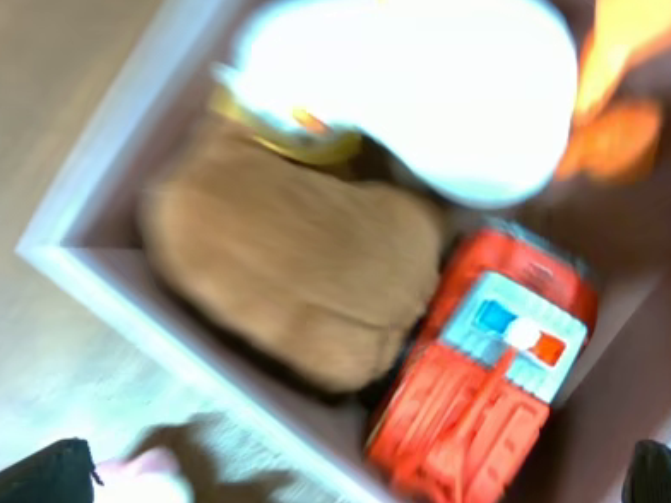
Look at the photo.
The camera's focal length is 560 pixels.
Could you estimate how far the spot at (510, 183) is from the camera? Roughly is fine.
20cm
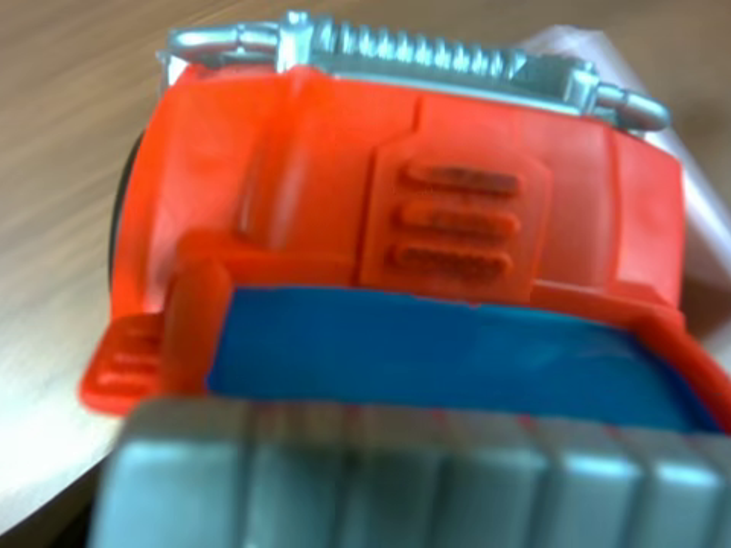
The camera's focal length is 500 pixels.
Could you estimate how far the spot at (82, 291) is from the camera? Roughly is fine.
32cm
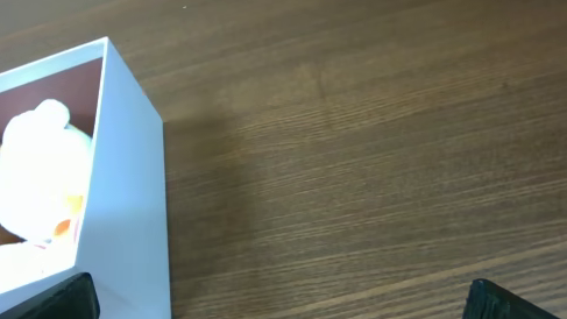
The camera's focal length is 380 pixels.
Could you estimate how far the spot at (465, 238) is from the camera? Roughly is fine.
22cm
